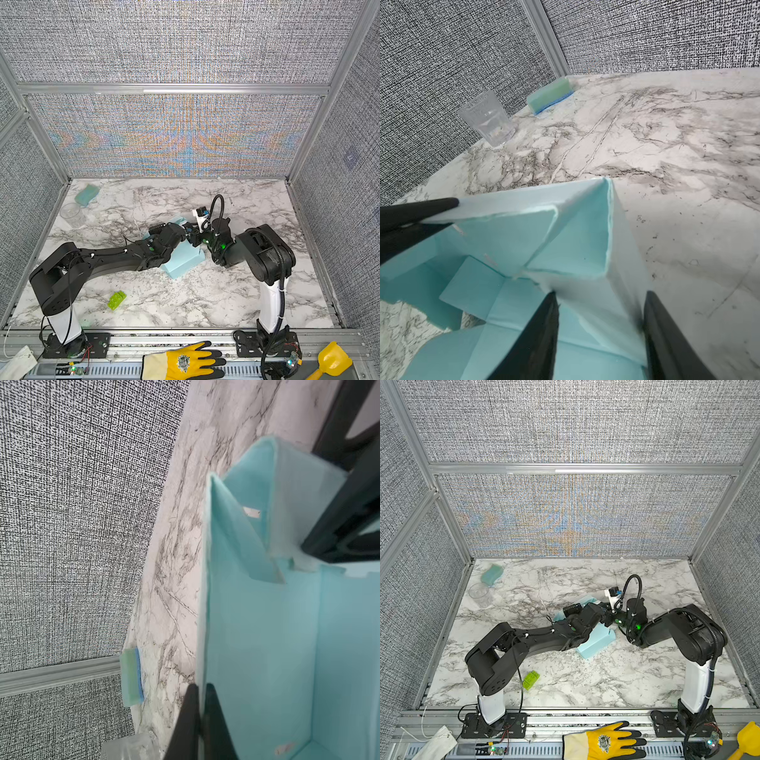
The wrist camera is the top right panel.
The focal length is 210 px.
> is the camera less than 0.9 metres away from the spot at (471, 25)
Yes.
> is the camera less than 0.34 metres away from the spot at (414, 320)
Yes.
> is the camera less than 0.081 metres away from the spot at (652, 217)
No.
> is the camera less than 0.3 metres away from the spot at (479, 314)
Yes.
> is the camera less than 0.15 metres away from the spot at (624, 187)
No.
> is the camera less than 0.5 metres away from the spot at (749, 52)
Yes.
